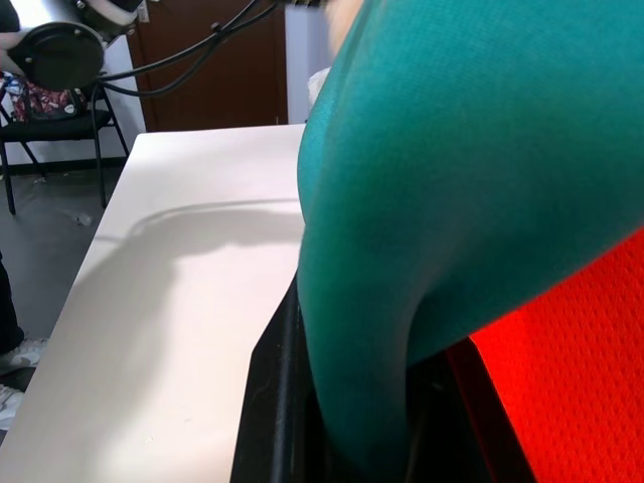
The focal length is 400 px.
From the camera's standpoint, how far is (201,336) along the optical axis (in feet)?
0.99

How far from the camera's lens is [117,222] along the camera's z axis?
0.44 m

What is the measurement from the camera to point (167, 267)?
373 millimetres

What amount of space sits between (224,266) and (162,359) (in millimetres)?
110

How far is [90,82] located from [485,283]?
374mm

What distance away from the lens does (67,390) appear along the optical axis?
0.859 ft

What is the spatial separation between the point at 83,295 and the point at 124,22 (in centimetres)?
23.5

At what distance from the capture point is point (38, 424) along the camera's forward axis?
24.2 centimetres

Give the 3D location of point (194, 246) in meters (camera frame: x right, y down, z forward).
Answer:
(-0.122, 0.005, 0.399)

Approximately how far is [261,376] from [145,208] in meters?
0.46

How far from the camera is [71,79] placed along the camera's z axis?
321 mm

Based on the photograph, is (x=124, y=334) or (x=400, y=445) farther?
(x=124, y=334)

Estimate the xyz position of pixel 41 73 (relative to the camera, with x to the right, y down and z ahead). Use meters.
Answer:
(-0.215, -0.131, 0.308)

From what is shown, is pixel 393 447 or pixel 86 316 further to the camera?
pixel 86 316

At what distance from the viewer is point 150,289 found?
348 millimetres

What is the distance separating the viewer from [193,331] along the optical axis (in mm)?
305

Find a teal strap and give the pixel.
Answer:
(404, 253)

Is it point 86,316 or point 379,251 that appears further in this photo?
point 86,316
